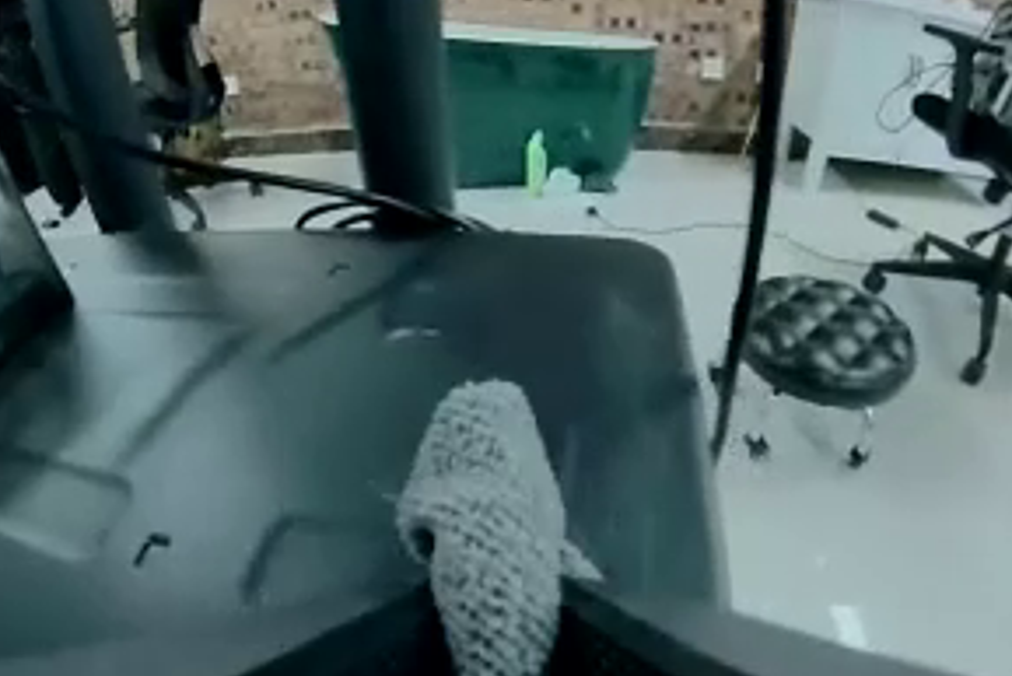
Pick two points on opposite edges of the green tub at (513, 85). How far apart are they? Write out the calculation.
True size ≈ 48.1 cm
Edge pixels: (549, 33), (549, 166)
Size in the image = 166 - 33 = 133 px
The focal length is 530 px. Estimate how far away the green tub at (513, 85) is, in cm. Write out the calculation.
Depth = focal length * true size / size in the image = 530 * 48.1 / 133 = 191.7 cm
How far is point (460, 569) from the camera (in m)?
0.079
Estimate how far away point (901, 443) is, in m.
0.902
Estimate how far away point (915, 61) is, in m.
1.602
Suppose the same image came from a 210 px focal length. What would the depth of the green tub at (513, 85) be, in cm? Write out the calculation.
Depth = focal length * true size / size in the image = 210 * 48.1 / 133 = 75.9 cm
